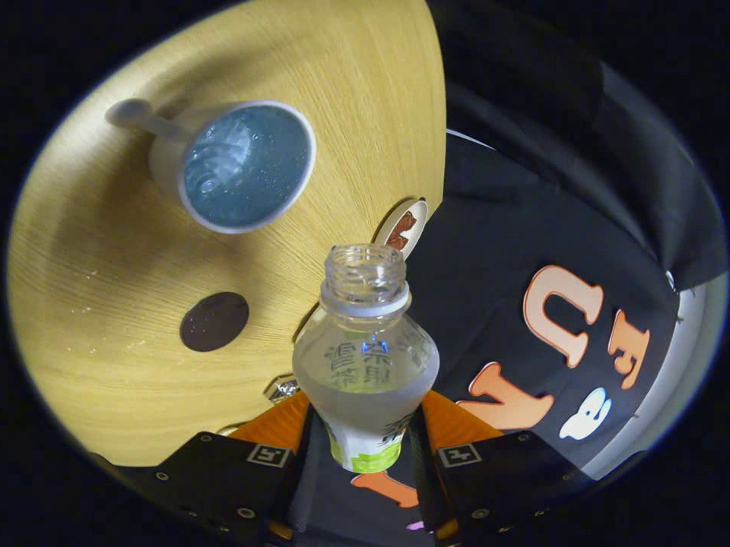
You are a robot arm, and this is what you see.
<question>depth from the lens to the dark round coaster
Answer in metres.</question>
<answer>0.282 metres</answer>
